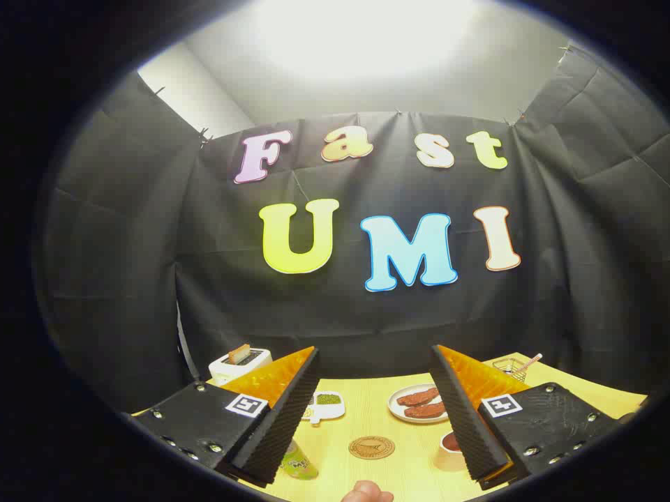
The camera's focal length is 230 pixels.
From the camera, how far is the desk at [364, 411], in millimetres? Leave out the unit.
421
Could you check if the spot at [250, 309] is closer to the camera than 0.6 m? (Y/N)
N
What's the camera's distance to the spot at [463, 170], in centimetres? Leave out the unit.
85.5
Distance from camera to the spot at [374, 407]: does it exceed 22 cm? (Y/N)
Y
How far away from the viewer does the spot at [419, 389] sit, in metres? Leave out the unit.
0.480
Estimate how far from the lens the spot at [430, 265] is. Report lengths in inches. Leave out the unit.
30.3
